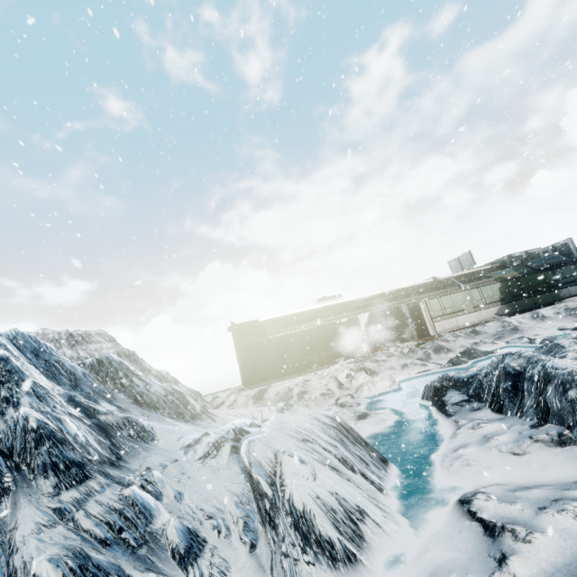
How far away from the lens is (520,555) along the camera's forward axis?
2.75 meters

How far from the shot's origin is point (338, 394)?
12.6 m

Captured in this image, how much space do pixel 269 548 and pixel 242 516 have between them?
26.5 inches

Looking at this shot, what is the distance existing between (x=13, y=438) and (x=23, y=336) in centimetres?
454

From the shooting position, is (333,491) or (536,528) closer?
(536,528)

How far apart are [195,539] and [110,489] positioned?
1.54m

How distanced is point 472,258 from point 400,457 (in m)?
29.7

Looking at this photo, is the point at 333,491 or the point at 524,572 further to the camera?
the point at 333,491

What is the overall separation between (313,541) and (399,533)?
4.00ft

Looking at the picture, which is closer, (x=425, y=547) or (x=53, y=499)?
(x=425, y=547)

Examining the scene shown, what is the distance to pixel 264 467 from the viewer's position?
418 centimetres

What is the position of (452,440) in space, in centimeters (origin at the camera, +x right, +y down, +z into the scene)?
(331, 308, 584)

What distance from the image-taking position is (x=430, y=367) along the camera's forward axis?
565 inches

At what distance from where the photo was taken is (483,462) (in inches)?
186

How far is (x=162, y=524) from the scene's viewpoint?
3955 mm

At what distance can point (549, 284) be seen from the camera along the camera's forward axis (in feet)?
77.2

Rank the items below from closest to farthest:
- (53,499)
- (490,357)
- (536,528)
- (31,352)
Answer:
(536,528), (53,499), (31,352), (490,357)

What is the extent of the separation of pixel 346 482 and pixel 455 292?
21.8 m

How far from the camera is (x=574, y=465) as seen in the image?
4012 millimetres

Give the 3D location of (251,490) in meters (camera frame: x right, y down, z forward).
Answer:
(-0.59, 3.17, 4.52)

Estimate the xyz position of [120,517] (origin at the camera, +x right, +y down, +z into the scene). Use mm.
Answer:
(-2265, 3091, 3887)

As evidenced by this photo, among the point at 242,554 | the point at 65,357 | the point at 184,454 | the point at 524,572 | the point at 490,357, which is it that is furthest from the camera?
the point at 490,357

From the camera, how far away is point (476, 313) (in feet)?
72.2
